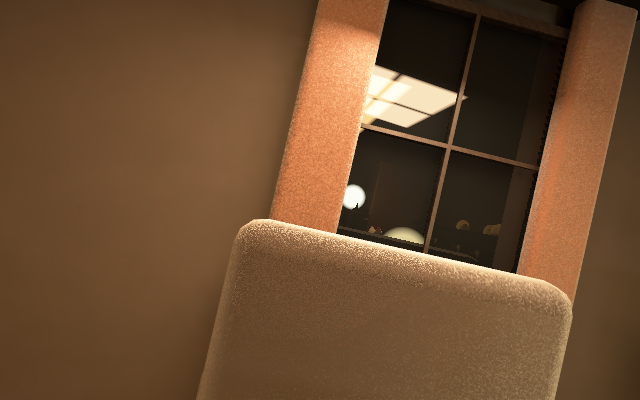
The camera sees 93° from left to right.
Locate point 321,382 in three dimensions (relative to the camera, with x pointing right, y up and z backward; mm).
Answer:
(5, -622, -1035)

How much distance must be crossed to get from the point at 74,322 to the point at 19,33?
53.52 inches

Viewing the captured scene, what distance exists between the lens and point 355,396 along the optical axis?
1.043 metres

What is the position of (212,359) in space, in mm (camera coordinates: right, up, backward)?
(-370, -548, -1044)

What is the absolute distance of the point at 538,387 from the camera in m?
1.085

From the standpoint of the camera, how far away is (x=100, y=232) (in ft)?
4.679

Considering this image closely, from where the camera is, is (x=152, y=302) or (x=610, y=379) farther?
(x=610, y=379)

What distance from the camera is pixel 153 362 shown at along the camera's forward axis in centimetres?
144.5

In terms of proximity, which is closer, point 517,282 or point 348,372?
point 348,372

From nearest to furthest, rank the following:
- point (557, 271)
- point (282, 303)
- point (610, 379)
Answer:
point (282, 303), point (557, 271), point (610, 379)

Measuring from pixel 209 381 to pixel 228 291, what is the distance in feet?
1.019

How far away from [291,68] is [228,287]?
1.050m

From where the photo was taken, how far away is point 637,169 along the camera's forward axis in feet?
5.242

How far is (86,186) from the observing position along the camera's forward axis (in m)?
1.421

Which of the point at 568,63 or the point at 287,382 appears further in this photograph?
the point at 568,63

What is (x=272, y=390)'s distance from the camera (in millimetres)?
1024

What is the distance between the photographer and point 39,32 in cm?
140.3

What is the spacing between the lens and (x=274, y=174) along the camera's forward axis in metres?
1.477

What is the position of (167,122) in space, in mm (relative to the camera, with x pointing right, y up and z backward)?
(-724, 368, -1443)

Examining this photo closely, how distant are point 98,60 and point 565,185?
220.8 centimetres

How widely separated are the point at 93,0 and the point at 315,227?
1480mm

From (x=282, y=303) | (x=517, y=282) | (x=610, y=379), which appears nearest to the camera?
(x=282, y=303)

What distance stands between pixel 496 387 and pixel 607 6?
1.689m
